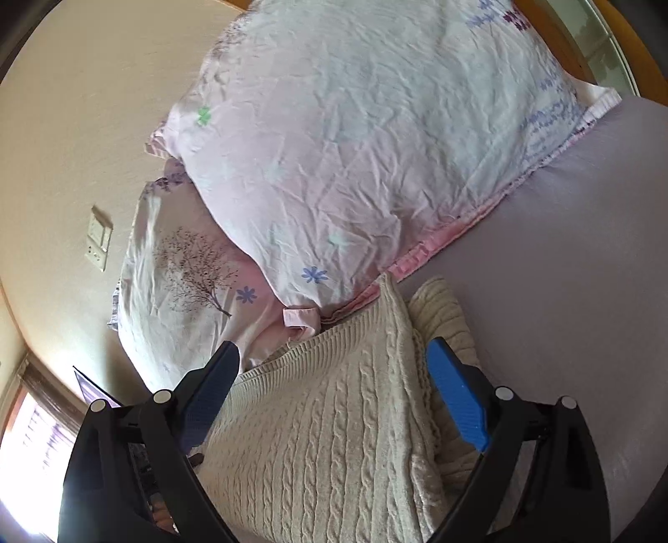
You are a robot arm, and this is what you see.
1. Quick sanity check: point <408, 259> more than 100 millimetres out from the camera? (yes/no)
yes
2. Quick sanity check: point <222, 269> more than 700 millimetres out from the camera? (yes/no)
no
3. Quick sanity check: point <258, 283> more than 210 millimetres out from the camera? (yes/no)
yes
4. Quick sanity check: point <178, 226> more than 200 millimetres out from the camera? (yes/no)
yes
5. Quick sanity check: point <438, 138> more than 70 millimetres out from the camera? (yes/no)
yes
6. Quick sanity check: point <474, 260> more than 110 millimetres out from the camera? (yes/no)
yes
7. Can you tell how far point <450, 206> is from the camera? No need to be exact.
201 millimetres
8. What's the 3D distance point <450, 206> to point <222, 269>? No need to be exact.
277 millimetres
